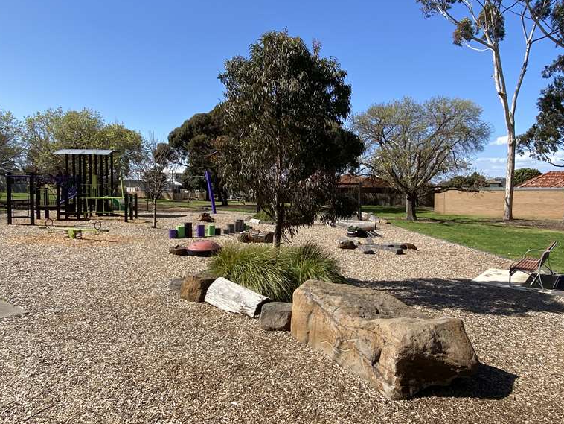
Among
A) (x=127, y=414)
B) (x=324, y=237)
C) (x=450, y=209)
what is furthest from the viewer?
(x=450, y=209)

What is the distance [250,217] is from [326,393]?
788 inches

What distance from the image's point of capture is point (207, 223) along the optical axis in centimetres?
1885

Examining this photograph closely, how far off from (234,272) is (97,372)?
265 centimetres

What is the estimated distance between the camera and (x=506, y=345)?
15.4 ft

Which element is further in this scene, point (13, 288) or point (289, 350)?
point (13, 288)

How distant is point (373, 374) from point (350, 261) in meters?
6.88

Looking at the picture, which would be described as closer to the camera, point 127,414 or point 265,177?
point 127,414

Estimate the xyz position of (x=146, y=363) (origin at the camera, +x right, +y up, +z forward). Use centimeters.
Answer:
(-128, -143, 398)

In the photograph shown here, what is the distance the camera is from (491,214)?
33.9 meters

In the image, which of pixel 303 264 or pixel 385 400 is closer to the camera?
pixel 385 400

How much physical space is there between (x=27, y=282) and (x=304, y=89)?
5667 millimetres

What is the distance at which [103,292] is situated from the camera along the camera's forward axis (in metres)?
6.66

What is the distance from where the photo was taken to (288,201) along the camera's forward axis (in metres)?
6.45

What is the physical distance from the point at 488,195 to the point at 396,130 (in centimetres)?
1119

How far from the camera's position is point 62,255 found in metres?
9.97

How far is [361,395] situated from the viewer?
3.42 m

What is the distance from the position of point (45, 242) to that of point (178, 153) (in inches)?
1301

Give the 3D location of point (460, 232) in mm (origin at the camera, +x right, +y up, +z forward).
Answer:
(8360, -934, 19407)

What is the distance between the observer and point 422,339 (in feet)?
10.9

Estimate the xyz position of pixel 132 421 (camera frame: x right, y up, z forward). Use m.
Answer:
(-1.06, -1.49, 3.00)

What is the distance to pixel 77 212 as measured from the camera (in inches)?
775

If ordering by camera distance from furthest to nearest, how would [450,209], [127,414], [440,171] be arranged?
[450,209], [440,171], [127,414]
